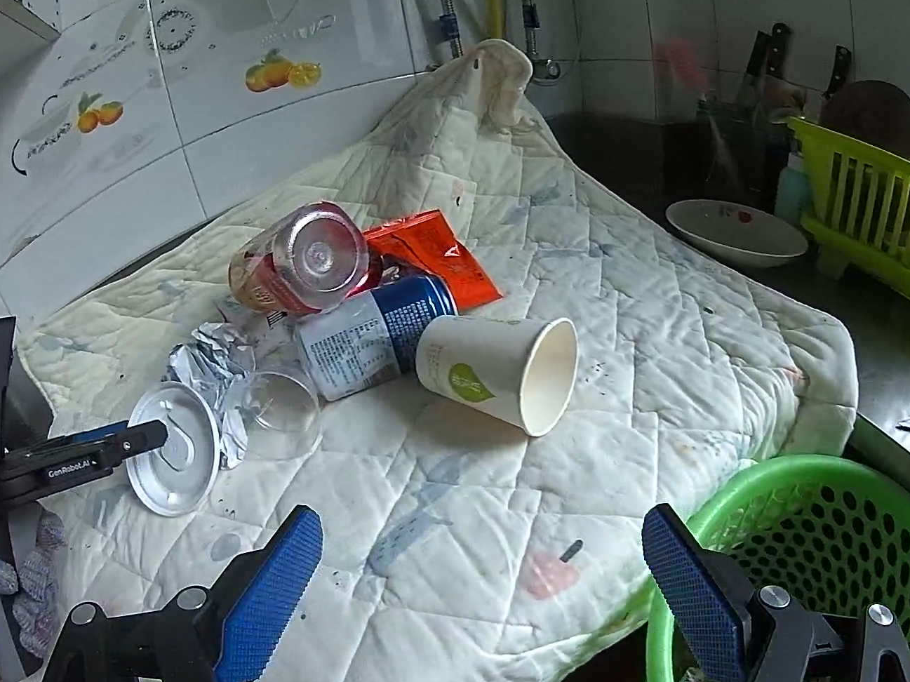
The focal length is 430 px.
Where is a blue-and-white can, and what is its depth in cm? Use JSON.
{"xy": [357, 346], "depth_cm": 28.0}
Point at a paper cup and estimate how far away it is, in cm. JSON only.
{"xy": [513, 372], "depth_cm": 22.3}
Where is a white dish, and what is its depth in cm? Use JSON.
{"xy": [743, 236], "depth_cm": 45.7}
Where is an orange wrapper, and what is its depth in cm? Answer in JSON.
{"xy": [423, 238], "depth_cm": 37.2}
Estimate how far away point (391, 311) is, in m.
0.28
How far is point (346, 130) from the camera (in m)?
0.48
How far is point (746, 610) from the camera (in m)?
0.07
